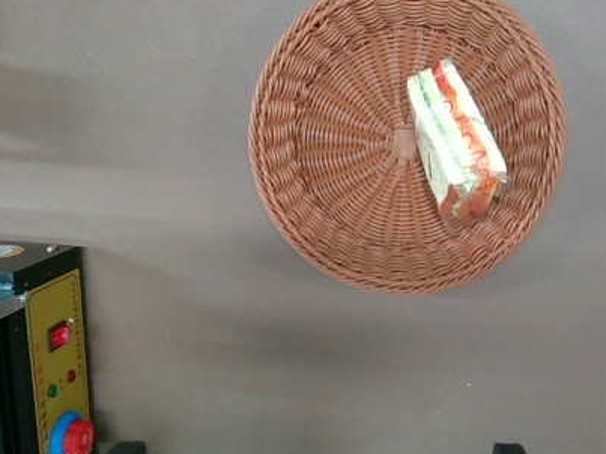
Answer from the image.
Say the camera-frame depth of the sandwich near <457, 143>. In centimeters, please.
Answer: 48.8 centimeters
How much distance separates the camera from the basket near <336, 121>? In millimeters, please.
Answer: 582 millimeters
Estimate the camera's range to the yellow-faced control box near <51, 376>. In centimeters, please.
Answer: 59.7 centimeters
